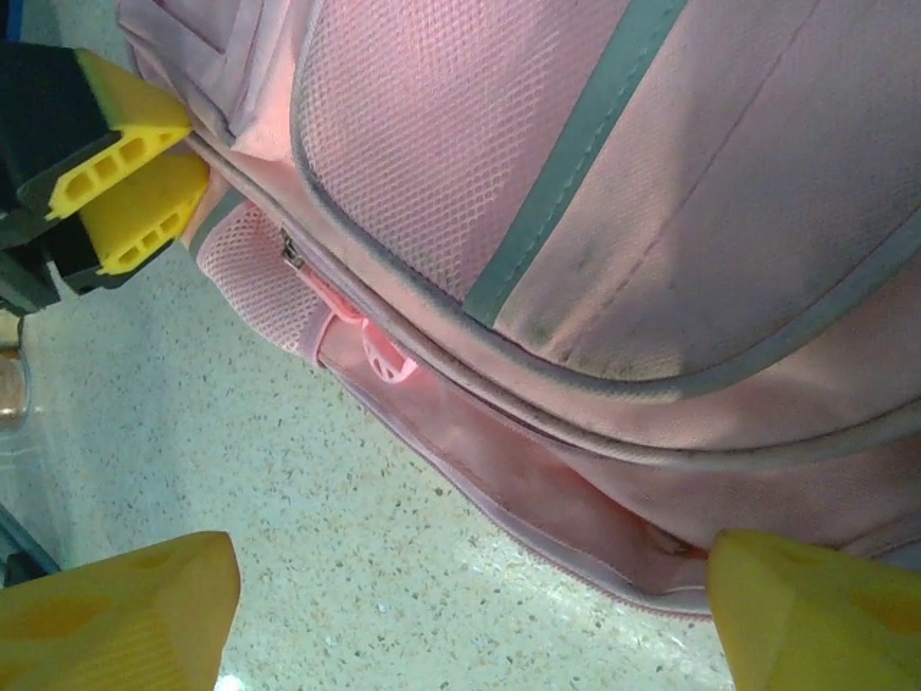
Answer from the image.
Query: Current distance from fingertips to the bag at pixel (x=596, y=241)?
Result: Roughly 68 mm
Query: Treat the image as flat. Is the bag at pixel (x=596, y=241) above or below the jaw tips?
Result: Above
